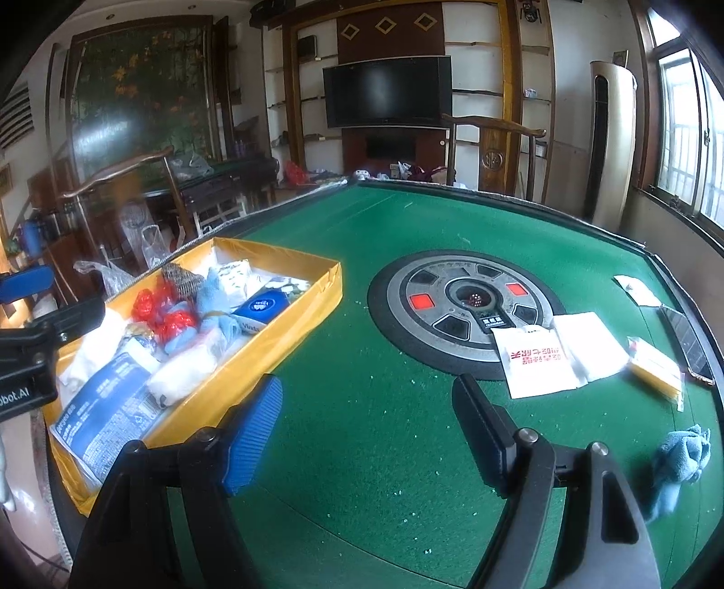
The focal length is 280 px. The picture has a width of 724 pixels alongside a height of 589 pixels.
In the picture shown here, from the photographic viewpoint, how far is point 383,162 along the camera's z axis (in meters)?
2.366

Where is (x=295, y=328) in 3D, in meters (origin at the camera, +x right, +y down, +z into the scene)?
(-0.056, 0.018, 0.224)

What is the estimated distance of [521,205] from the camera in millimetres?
549

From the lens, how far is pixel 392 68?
1.701m

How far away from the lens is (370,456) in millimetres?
157

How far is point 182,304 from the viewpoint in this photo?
0.238 metres

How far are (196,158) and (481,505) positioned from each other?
2112 millimetres

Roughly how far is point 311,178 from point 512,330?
2.843 m

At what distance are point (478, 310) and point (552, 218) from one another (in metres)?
0.430

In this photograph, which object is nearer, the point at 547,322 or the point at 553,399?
the point at 553,399

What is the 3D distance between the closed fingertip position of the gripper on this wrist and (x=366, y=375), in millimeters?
82

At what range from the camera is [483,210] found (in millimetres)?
533

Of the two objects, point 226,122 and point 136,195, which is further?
point 226,122

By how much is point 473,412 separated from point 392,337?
15.6 cm

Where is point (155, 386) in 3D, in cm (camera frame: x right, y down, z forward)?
(-13.4, 5.1, 13.8)

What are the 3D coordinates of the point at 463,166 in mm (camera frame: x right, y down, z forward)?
(847, -1200, 2055)

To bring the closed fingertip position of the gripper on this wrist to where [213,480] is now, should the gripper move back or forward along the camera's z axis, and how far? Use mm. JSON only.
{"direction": "back", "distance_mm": 76}

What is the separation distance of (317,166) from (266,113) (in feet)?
3.072

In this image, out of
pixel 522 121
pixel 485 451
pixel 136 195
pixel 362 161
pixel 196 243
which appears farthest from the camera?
pixel 362 161

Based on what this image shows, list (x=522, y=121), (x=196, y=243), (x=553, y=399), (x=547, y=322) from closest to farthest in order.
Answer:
1. (x=553, y=399)
2. (x=547, y=322)
3. (x=196, y=243)
4. (x=522, y=121)

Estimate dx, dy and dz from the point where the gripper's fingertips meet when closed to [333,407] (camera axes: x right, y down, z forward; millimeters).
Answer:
(-22, 34, 58)

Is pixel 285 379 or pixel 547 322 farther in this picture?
pixel 547 322

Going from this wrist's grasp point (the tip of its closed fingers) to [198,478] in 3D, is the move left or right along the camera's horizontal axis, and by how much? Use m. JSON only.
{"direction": "left", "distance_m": 0.043}

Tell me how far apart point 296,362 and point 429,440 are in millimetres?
122

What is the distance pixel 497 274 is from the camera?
320mm

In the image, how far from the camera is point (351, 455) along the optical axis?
0.517 feet

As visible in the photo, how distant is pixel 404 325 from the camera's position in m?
0.254
